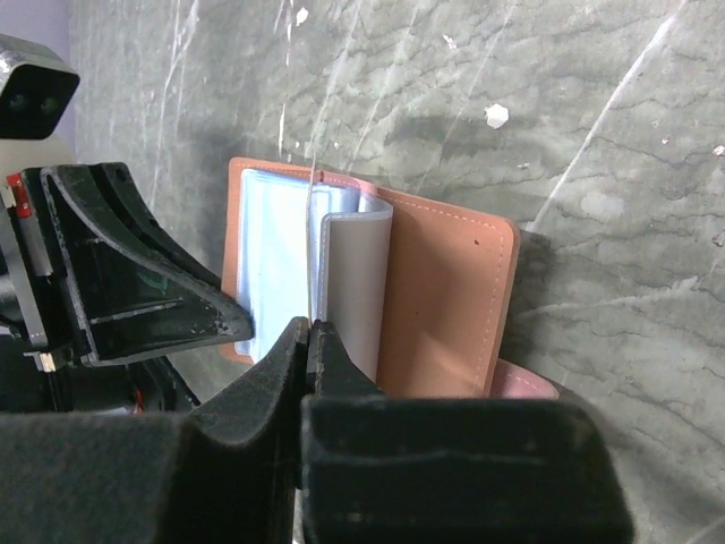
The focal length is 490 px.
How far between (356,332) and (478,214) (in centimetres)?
5.6

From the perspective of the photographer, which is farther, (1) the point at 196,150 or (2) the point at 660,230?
(1) the point at 196,150

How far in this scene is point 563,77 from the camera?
0.127 m

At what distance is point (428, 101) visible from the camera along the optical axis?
6.37 inches

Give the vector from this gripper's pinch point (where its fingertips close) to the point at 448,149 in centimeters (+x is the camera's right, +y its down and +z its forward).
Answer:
(4.2, -5.7, 0.9)

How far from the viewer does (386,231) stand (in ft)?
0.531

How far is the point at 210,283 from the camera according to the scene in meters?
0.250

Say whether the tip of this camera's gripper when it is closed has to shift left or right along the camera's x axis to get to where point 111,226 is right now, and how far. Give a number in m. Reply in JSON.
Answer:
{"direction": "left", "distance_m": 0.107}

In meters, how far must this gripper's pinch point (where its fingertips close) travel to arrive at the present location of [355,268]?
0.024

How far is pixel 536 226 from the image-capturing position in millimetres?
138

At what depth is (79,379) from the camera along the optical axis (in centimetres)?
41.5

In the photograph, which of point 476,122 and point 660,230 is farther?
point 476,122

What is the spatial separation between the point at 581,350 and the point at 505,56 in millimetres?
83

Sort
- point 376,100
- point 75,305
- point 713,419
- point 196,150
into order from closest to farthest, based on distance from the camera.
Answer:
point 713,419, point 376,100, point 75,305, point 196,150

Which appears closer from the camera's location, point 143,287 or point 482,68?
point 482,68

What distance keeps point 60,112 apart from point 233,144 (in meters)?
0.089

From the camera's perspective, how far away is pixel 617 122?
0.119m

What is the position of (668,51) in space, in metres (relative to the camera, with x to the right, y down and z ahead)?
(0.066, -0.048, 0.109)

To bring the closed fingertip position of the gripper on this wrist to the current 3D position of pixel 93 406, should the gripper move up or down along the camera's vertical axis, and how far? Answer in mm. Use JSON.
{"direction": "down", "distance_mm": 100}

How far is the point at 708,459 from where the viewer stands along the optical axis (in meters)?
0.113

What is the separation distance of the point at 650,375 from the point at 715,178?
0.153 feet

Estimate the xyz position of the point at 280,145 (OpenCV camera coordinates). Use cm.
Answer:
(-4.0, -6.1, 23.3)

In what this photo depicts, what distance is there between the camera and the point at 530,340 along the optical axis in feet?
0.472

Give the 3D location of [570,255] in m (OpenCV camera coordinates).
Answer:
(0.054, -0.004, 0.132)

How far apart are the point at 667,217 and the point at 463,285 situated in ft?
0.181

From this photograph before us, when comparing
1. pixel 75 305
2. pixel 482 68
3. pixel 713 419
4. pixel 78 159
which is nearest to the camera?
pixel 713 419

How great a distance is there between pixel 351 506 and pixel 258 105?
0.792ft
